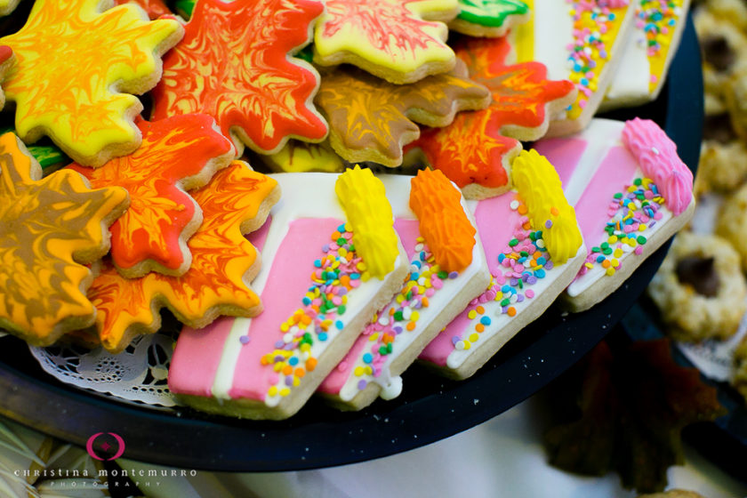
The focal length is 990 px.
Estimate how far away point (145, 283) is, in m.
0.300
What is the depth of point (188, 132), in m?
0.305
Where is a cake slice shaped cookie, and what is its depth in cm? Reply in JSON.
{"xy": [297, 300], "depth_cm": 30.0}
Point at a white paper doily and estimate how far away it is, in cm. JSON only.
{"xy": [115, 369], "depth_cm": 30.8}
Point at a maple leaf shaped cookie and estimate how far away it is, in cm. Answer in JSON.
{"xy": [207, 269], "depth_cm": 29.8}
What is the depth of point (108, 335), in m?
0.293
